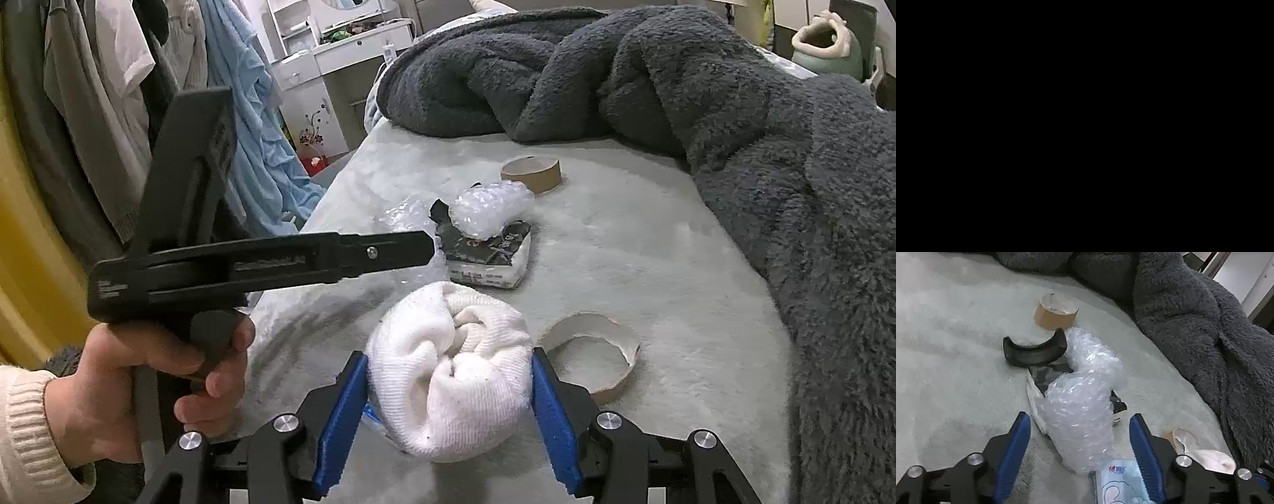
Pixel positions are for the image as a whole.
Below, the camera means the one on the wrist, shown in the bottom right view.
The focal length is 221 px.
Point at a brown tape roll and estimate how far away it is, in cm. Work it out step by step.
Position in the image: (1055, 311)
Edges: (1037, 305), (1075, 318)
Apparent size = √((1075 - 1037)² + (318 - 305)²) = 40 px
Physical size ≈ 4.4 cm
Distance from the camera = focal length · physical size / apparent size = 221 · 4.4 / 40 = 24.3 cm
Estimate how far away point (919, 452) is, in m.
0.095
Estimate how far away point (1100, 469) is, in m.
0.130
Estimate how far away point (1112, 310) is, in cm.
35.2
